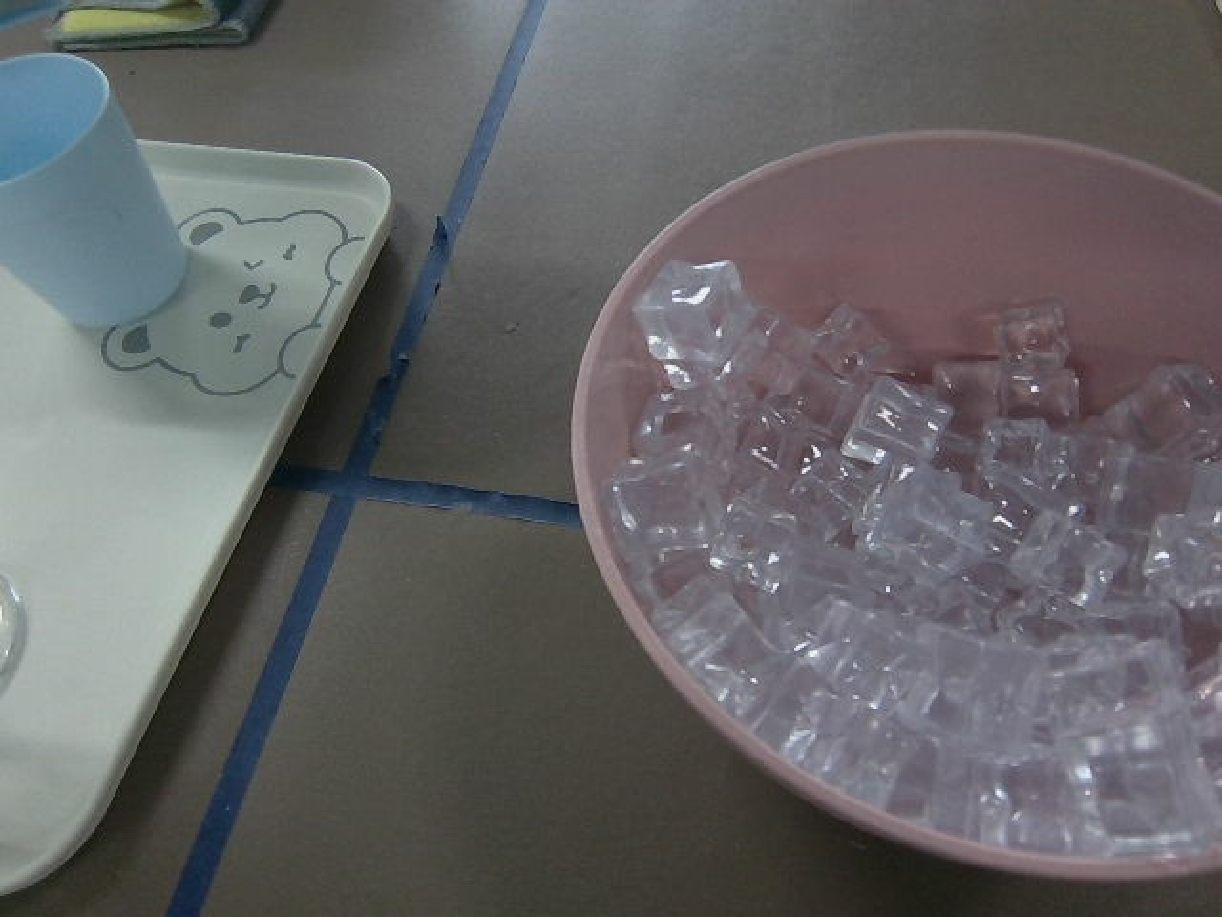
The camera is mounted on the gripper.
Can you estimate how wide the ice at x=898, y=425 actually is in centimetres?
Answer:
~2.4 cm.
